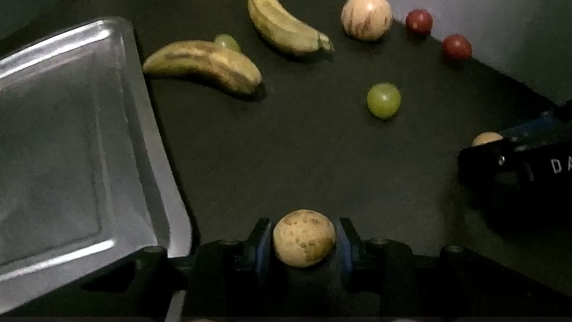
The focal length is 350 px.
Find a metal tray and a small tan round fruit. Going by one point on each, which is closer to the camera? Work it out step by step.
Metal tray: at (43, 147), depth ≈ 21.4 cm
Small tan round fruit: at (303, 238), depth ≈ 15.1 cm
Depths: 15.1 < 21.4
Closer: small tan round fruit
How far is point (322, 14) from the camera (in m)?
0.379
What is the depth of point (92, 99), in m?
0.253
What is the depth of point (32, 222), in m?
0.173
